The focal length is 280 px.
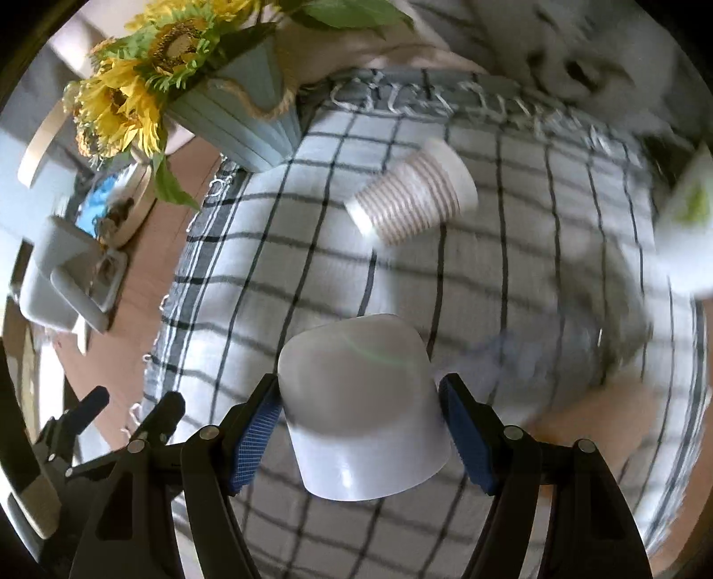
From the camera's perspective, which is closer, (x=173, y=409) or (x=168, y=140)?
(x=173, y=409)

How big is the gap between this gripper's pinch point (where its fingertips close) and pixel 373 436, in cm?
4.3

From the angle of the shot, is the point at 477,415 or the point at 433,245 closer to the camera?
the point at 477,415

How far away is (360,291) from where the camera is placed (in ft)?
0.778

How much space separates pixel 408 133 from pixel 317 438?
322 mm

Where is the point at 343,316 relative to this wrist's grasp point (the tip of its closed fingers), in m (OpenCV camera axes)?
(-0.015, -0.028, 0.105)

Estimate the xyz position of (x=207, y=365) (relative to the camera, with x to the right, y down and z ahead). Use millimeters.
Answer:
(-158, 62, 250)

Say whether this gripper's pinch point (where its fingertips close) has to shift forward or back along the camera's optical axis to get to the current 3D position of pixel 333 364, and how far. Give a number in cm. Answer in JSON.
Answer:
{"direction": "back", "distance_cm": 3.3}

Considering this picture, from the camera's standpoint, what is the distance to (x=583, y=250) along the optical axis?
19.9cm

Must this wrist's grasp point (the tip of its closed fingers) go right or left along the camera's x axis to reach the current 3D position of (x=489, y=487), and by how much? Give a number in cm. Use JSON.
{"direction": "right", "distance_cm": 3.6}

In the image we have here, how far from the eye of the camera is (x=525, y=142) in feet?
0.787

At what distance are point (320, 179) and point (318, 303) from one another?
0.145m

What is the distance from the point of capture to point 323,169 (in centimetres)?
28.6

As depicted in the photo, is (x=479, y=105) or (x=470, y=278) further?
(x=479, y=105)

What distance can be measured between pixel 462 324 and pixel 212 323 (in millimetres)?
244

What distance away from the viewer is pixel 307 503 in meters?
0.196

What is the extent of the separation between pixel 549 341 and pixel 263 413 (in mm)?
218

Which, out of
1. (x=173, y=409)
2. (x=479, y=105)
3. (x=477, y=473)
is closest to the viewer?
(x=477, y=473)

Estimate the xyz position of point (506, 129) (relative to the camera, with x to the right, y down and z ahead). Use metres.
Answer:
(0.177, -0.215, 0.248)

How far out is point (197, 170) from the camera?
0.361 meters

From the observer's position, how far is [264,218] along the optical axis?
283 mm

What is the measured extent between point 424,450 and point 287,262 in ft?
0.714

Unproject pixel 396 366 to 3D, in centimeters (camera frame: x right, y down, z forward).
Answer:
(1.3, 2.2, 9.6)

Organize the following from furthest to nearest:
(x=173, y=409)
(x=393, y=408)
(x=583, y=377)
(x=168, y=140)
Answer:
1. (x=168, y=140)
2. (x=583, y=377)
3. (x=173, y=409)
4. (x=393, y=408)

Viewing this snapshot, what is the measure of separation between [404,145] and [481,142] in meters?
0.092

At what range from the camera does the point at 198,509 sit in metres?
0.042

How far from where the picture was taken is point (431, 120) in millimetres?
275
